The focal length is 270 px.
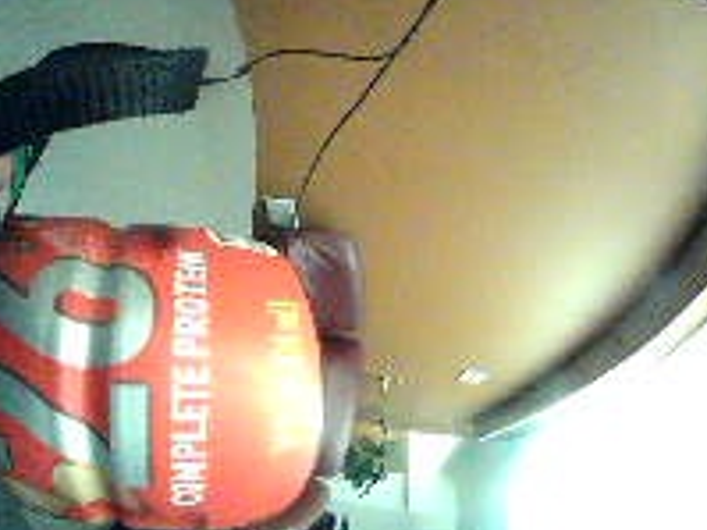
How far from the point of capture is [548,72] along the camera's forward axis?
42.2cm

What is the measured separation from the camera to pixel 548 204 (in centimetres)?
65.6

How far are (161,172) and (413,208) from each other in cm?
62.9

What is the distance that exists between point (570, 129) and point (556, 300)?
2.272ft

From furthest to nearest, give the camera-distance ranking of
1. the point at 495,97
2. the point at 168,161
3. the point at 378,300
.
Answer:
the point at 378,300 → the point at 495,97 → the point at 168,161

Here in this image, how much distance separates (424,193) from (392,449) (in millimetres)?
3416

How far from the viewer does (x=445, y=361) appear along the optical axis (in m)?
1.397

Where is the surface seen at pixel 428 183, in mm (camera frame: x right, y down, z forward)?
(201, -222, 699)

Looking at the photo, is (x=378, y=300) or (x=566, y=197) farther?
(x=378, y=300)

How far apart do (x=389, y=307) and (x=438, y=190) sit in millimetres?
572

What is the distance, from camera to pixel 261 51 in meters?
0.484

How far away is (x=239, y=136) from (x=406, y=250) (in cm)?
60.3

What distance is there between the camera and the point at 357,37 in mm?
449

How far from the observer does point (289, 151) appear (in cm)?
70.2

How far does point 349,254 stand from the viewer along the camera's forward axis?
35.11 inches

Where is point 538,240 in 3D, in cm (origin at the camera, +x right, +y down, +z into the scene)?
(58.5, -8.6, 74.9)

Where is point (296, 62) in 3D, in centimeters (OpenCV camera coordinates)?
(-12.4, -46.1, 51.4)

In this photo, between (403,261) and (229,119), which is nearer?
(229,119)

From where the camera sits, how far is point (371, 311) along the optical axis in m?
1.160

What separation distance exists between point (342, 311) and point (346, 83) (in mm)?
781

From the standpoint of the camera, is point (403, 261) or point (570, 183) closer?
point (570, 183)

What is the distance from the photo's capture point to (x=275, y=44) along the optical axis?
473 mm

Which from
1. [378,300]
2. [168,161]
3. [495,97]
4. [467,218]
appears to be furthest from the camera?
[378,300]
